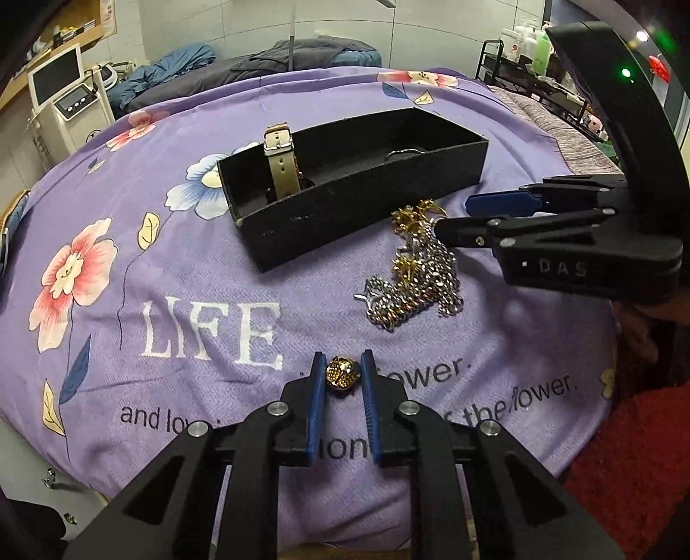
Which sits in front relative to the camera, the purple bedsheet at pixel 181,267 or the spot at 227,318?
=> the spot at 227,318
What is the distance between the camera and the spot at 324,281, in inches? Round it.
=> about 6 inches
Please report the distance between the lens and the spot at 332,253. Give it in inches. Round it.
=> about 6 inches
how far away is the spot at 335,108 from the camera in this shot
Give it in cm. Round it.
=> about 31 centimeters
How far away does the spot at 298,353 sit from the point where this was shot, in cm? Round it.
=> about 13 centimeters
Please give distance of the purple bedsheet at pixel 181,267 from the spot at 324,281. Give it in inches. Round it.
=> about 4 inches
